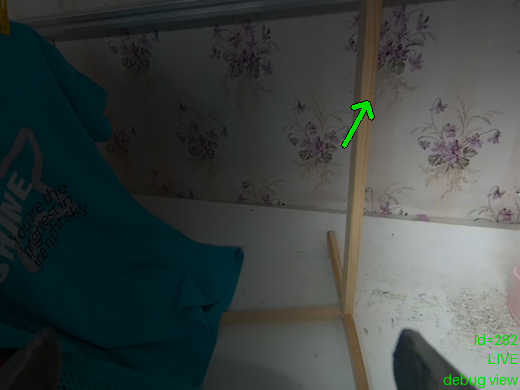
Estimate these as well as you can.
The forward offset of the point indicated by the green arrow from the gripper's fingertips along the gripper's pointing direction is 25.4 cm.
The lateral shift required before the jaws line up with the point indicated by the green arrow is 13.2 cm to the right.
